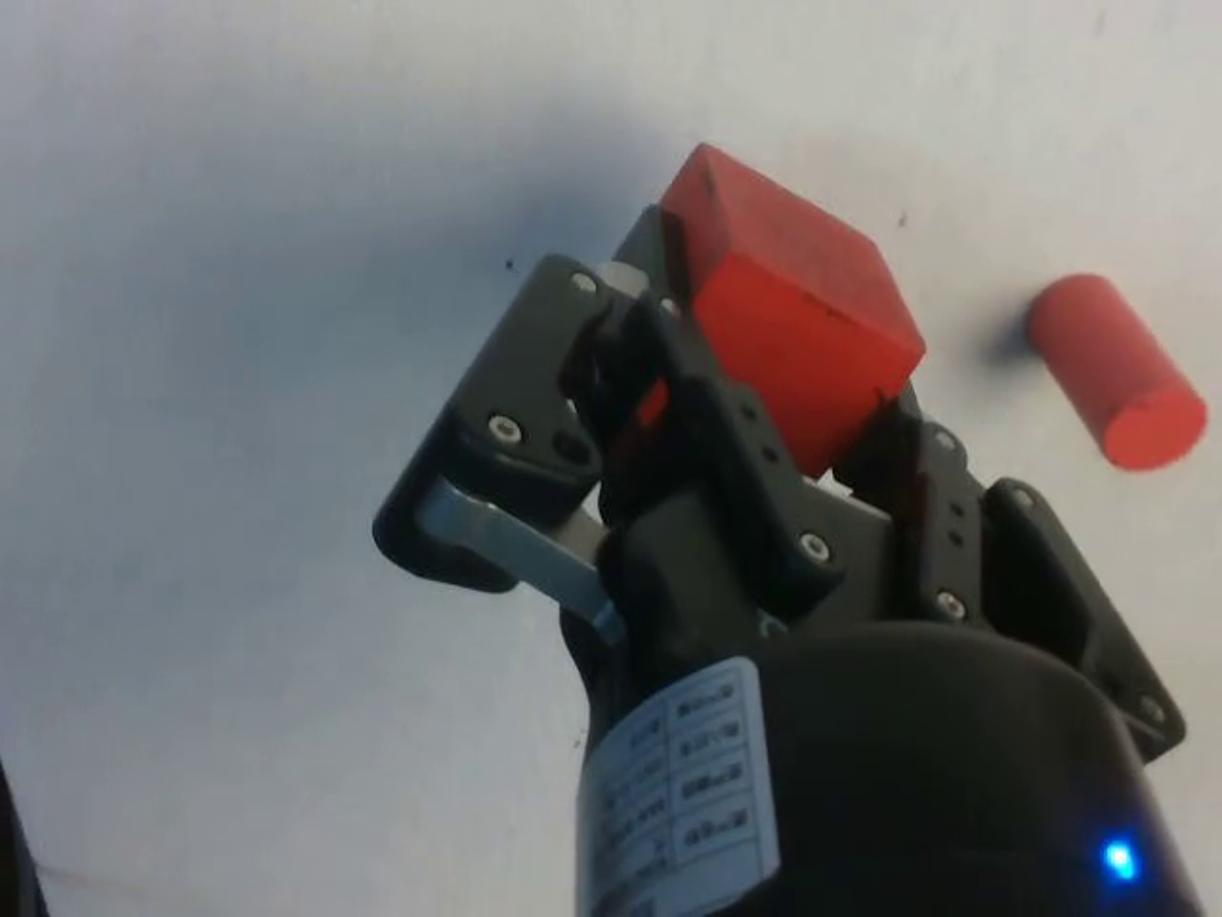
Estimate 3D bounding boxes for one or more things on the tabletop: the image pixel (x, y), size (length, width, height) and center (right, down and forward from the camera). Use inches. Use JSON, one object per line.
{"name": "red cylinder", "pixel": [1133, 400], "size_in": [1.1, 1.1, 2.3], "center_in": [5.7, -1.1, 13.4]}

